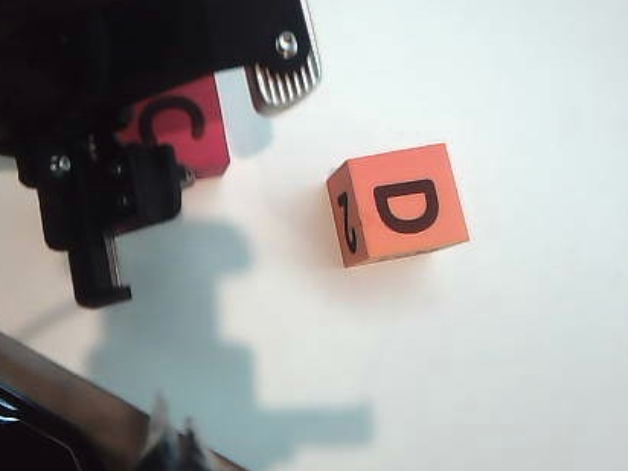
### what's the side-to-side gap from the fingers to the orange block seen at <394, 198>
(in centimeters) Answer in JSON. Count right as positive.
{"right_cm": 7.9}

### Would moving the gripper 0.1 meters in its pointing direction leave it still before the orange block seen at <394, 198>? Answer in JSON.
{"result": true}

